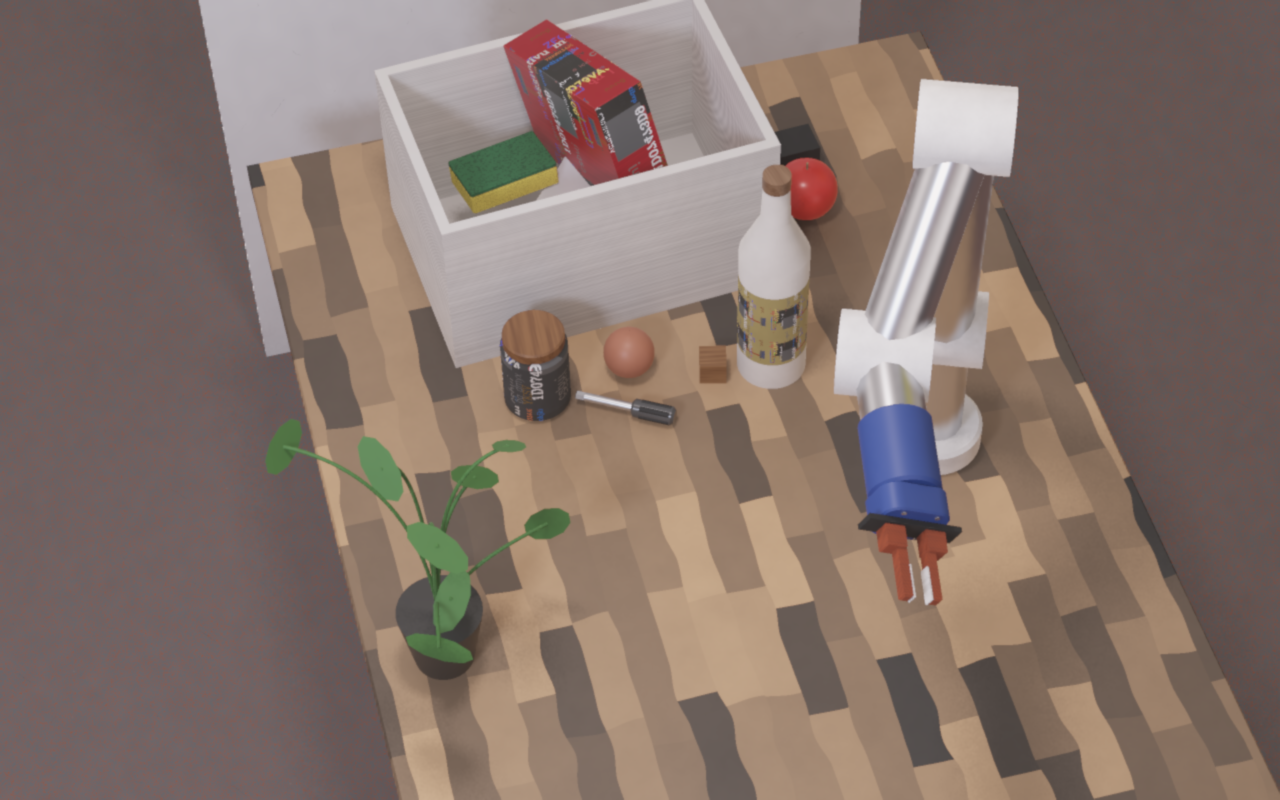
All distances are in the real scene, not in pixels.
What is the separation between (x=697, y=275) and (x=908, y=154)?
341mm

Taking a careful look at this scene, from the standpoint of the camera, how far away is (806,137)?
3278 millimetres

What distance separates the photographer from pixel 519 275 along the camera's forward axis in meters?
3.03

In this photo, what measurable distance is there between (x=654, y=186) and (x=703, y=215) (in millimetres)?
87

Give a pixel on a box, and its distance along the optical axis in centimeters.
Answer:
(584, 106), 299.8 centimeters

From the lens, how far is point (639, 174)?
2.99 m

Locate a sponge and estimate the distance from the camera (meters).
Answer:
(503, 172), 3.105 meters

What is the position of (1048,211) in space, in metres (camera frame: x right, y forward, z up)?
(0.599, 4.110, 0.276)

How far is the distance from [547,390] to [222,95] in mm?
788

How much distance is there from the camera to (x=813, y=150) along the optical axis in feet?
10.72

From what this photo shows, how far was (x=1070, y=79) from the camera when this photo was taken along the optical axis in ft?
14.04

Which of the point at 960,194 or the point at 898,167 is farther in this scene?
the point at 898,167

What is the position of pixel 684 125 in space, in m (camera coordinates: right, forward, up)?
(0.053, 3.313, 0.324)

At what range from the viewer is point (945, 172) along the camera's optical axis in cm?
249.4

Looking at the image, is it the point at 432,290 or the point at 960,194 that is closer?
the point at 960,194

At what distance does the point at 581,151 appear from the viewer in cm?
308.9

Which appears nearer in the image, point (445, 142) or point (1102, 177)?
point (445, 142)

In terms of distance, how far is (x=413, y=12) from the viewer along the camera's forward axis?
353.6 cm

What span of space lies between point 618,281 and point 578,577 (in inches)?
14.10
